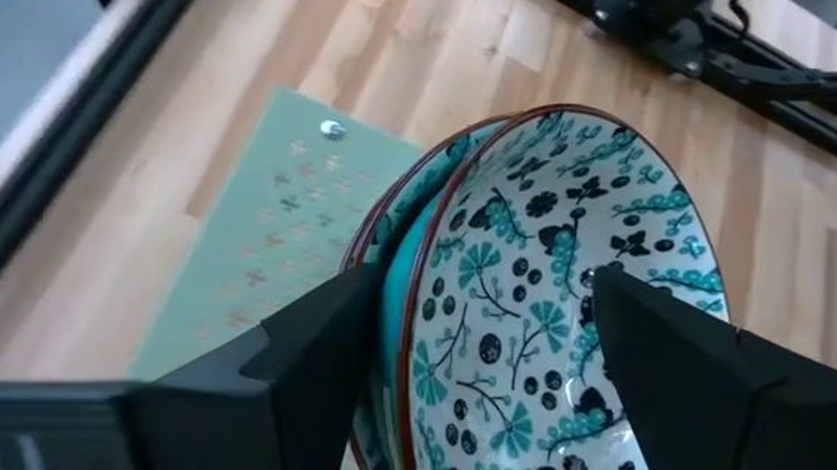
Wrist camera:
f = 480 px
jaw alignment to the patterned bowl at (375, 439) (centimetres; count right and up as positive): (-2.5, -2.3)
required lateral move for the pale green perforated stand at (308, 181): left
the pale green perforated stand at (308, 181) depth along approach from the fingertips (centimetres): 9.4
